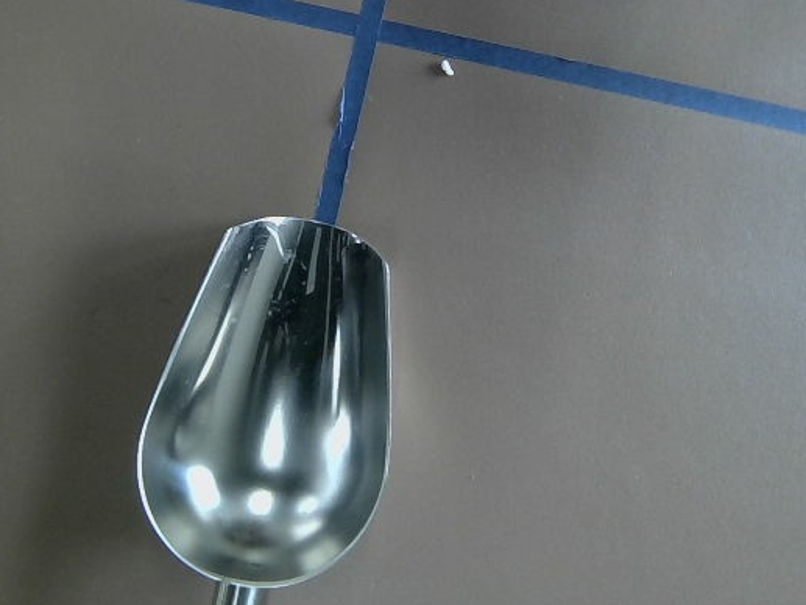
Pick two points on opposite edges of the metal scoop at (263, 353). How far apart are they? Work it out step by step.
Physical size ≈ 14.8 cm
Endpoints: (263, 220), (263, 587)
Apparent size = 587 − 220 = 367 px
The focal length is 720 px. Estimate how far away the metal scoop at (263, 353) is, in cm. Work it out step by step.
Distance = focal length × physical size / apparent size = 720 × 14.8 / 367 = 29.0 cm
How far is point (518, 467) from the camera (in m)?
0.324
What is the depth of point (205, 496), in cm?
29.4
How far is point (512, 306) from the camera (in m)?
0.324
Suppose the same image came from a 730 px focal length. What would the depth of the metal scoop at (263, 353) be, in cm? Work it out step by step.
Distance = focal length × physical size / apparent size = 730 × 14.8 / 367 = 29.4 cm
